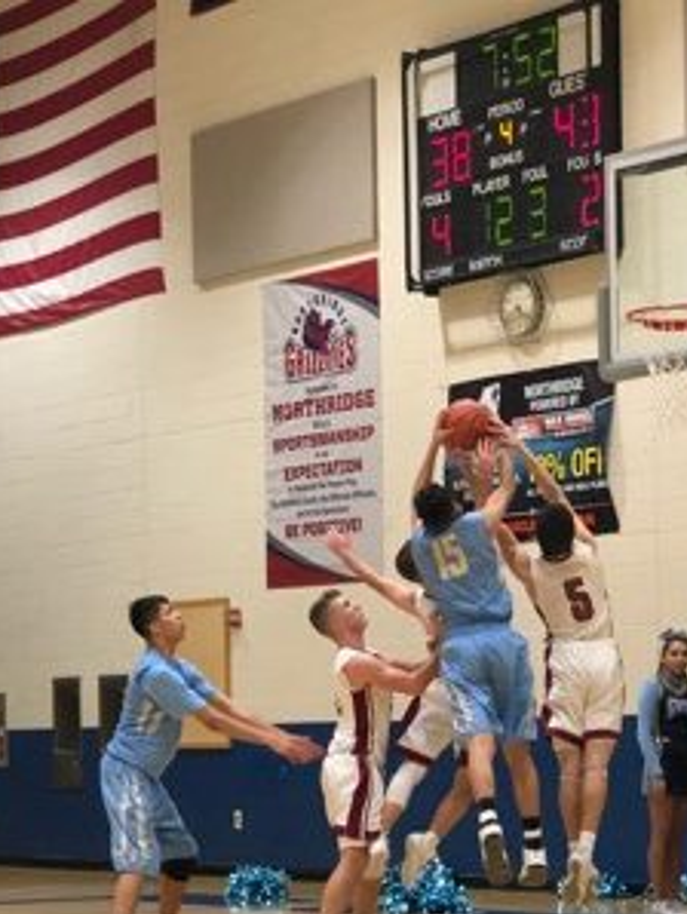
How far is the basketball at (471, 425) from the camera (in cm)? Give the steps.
Edges: (439, 425), (496, 425)
True span ≈ 28.6 cm
Span in pixels = 496 − 439 = 57 px
Focal length ≈ 2120 px
Distance = focal length × true span ÷ span in pixels = 2120 × 28.6 ÷ 57 = 1063.7 cm
